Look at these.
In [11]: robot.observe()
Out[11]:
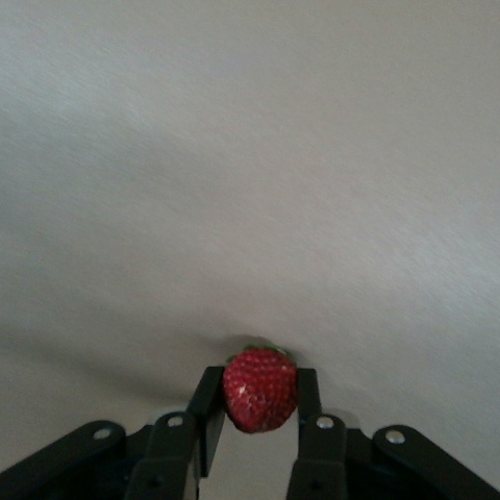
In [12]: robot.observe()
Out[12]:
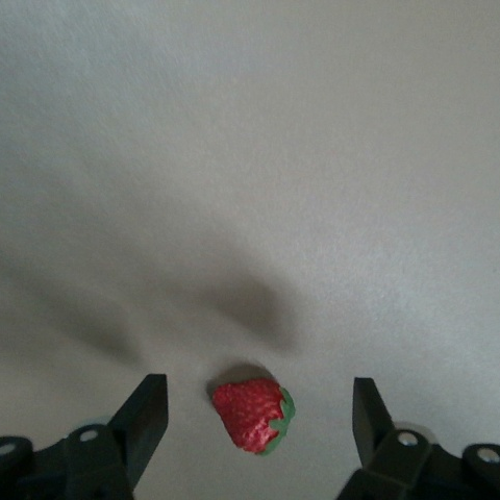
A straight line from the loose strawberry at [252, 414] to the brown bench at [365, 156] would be 12.3 cm long.
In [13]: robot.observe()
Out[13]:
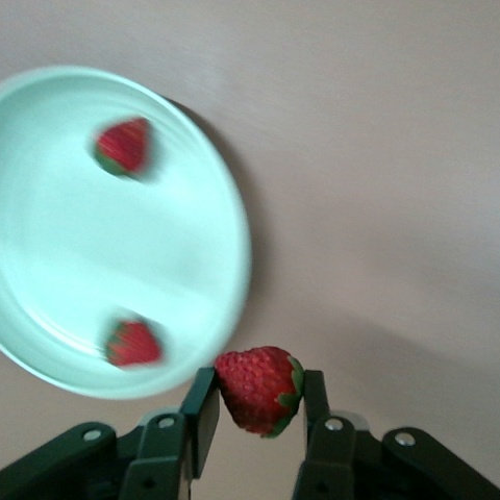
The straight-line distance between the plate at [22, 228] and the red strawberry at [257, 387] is 22.0 cm.
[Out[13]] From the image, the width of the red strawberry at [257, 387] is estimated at 2.9 cm.
